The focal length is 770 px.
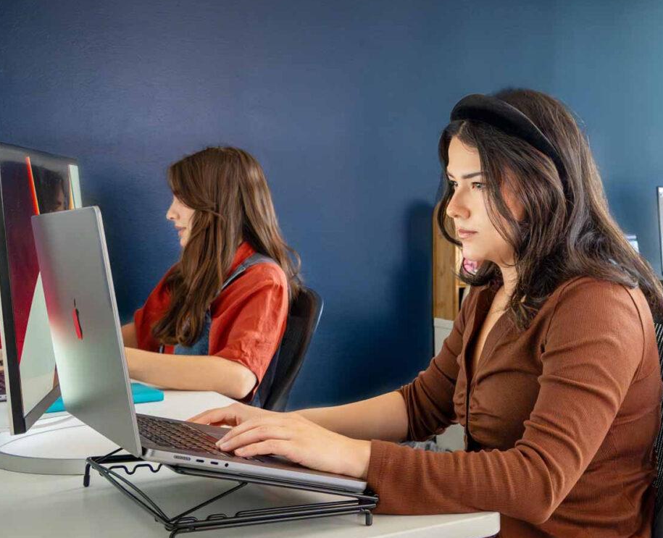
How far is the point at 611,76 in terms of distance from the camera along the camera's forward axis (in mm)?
3886

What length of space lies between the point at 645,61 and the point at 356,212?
185 cm

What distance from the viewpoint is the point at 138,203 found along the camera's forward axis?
287cm

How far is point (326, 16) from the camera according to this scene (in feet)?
10.5

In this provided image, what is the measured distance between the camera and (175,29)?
292cm

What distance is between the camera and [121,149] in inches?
112

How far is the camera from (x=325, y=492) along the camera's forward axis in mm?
859

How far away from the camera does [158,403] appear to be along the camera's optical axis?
1557mm

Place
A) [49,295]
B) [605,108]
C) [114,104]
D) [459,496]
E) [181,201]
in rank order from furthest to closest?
[605,108] > [114,104] > [181,201] > [49,295] > [459,496]

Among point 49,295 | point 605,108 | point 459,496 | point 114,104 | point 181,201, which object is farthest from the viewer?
point 605,108

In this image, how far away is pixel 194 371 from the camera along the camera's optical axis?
1.71 metres

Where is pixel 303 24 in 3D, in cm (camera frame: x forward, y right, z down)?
(316, -11, -100)

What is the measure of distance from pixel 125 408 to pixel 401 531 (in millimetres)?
323

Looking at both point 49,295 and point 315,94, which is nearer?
point 49,295

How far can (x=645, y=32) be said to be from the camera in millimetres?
3956

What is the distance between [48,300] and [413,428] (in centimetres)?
66

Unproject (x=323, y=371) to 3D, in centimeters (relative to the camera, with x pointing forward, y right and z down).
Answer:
(326, -3, 44)

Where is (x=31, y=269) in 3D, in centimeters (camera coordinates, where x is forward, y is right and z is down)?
(106, -41, 0)

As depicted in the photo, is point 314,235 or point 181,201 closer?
point 181,201

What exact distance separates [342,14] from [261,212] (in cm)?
144

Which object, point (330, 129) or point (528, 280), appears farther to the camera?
point (330, 129)

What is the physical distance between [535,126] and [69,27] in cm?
215

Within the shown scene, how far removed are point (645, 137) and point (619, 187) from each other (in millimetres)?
309
